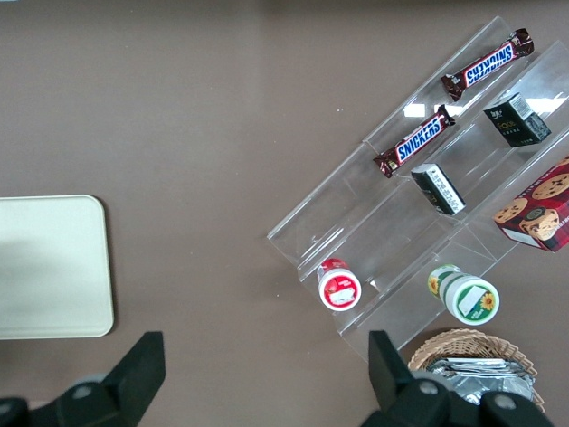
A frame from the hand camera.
Let me know the depth of the spot at (408, 109). A rough figure will do. Use a full sentence.
=> The camera sees the spot at (408, 109) at a depth of 59 centimetres.
For this image, determine the depth of the spot at (164, 320). A rough figure will do. Use a full sentence.
=> In this image, the depth of the spot at (164, 320) is roughly 65 centimetres.
Report the depth value at the spot at (375, 127). A rough figure will do. Use a full sentence.
=> Seen from the camera, the spot at (375, 127) lies at a depth of 59 centimetres.
What is the true 3D distance from the spot at (408, 109) to the spot at (178, 192)? A rough figure will do. Use a full sentence.
=> A straight line from the spot at (408, 109) to the spot at (178, 192) would be 41 centimetres long.
is the spot at (300, 101) further away than 87 centimetres from cam
=> No
